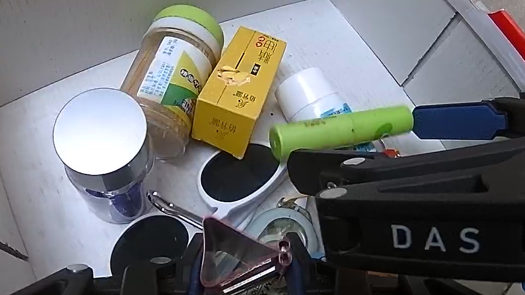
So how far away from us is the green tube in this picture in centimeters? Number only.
18.5
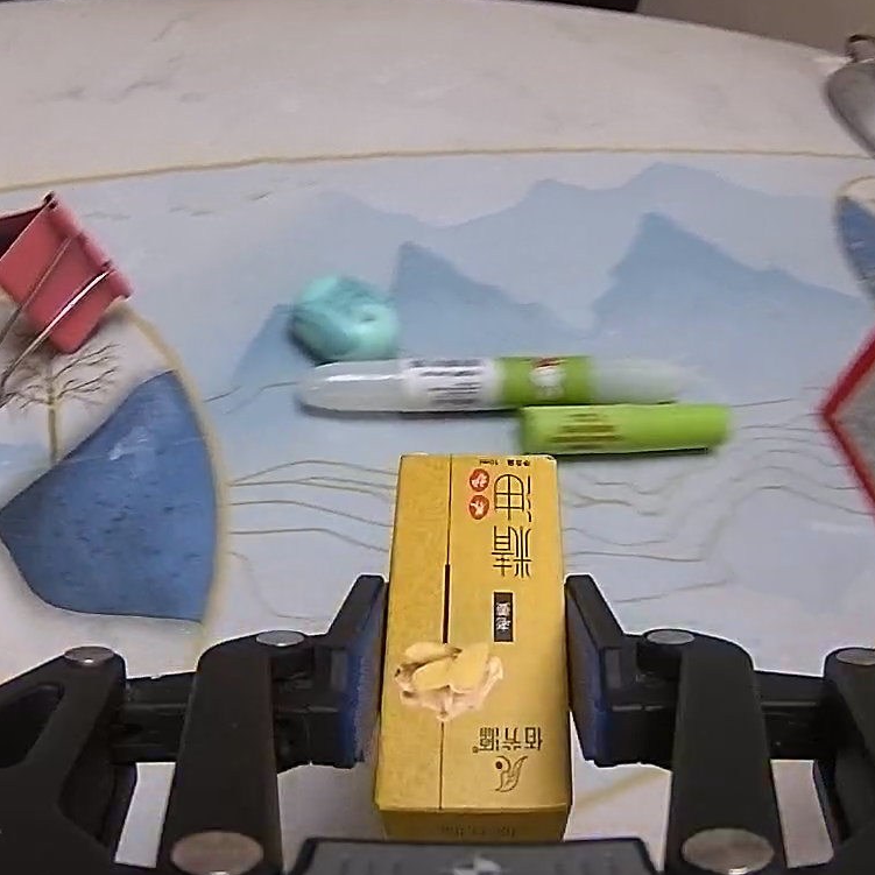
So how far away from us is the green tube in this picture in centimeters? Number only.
29.3
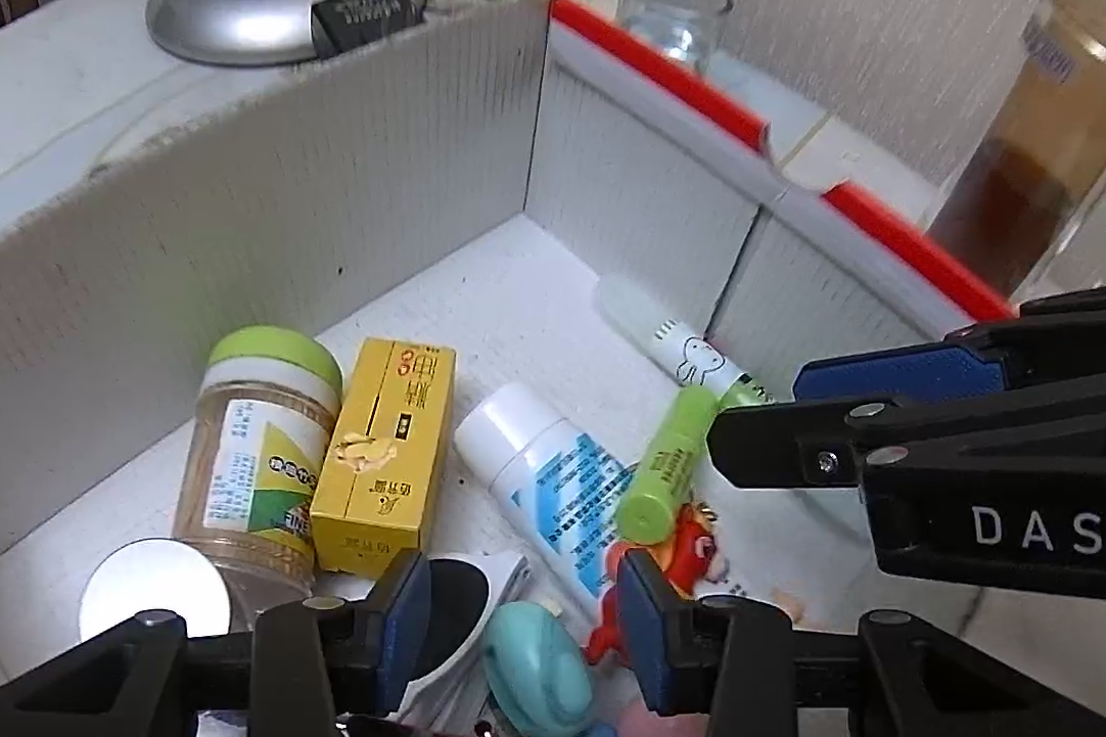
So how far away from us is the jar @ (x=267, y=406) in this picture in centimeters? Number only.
21.2
